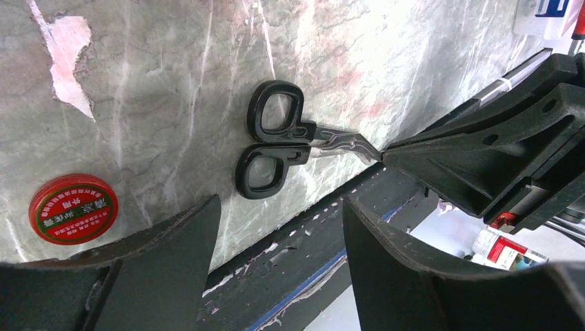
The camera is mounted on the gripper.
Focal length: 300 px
Pixel (357, 204) is farther from the camera than pixel (42, 236) by 30 millimetres.
The distance between the lens and pixel (411, 205) is 323 millimetres.
Of the two, pixel (222, 217) and pixel (388, 29), the one nearest the camera is pixel (222, 217).
Between pixel (62, 110) and pixel (210, 189), the greater distance from the camera belongs to pixel (210, 189).
